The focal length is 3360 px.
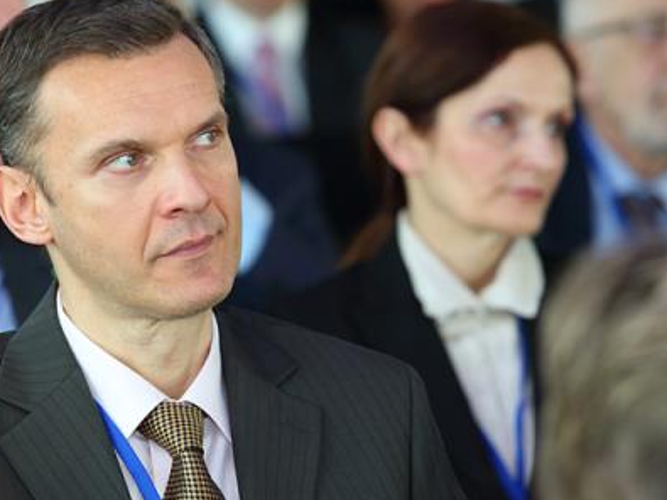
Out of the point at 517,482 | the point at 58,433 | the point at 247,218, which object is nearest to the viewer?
the point at 58,433

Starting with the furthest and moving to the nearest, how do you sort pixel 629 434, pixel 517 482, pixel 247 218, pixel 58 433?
pixel 247 218 > pixel 517 482 > pixel 58 433 > pixel 629 434

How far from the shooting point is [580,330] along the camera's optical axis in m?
2.86

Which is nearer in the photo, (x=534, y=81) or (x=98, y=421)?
(x=98, y=421)

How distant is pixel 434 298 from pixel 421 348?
194 millimetres

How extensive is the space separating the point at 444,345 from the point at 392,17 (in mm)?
5642

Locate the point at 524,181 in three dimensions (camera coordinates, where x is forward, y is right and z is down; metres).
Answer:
(6.24, 0.35, -0.13)

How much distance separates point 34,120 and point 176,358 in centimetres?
37

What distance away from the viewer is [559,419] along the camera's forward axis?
2.90m

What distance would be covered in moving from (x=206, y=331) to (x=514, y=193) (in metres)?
1.87

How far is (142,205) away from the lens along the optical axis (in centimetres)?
434

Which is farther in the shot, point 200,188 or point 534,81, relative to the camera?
point 534,81

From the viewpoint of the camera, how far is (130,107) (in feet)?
14.1

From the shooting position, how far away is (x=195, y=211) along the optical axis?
4.30 meters

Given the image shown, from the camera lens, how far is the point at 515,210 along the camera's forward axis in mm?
6179

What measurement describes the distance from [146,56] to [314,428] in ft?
1.74

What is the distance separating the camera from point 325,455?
438 cm

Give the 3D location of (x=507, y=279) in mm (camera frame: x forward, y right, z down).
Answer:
(6061, 313, 53)

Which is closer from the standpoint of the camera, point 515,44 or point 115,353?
point 115,353

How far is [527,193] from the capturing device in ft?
20.4

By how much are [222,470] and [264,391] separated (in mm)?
131

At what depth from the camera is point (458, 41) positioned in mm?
6239

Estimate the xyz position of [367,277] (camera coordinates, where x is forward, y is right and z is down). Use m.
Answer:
(5.93, 0.06, 0.05)
